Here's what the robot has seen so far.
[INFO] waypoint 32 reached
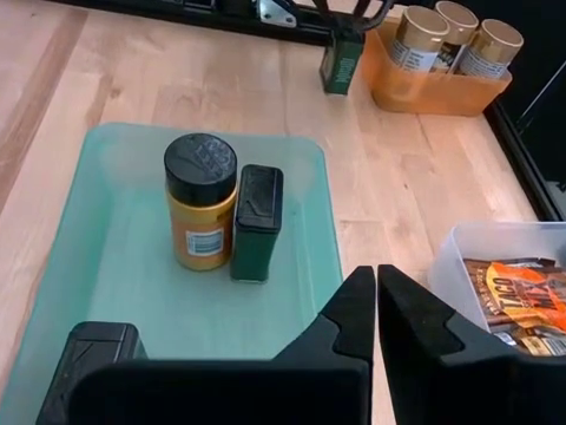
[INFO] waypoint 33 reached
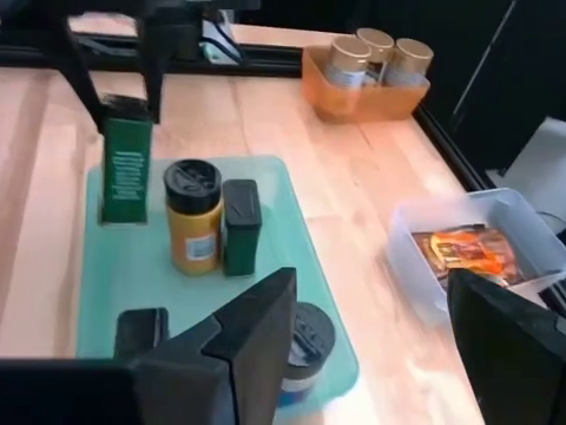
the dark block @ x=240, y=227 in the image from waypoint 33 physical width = 2.9 cm
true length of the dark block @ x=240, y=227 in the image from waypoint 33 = 9.6 cm
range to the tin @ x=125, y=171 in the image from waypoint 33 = 25.2 cm
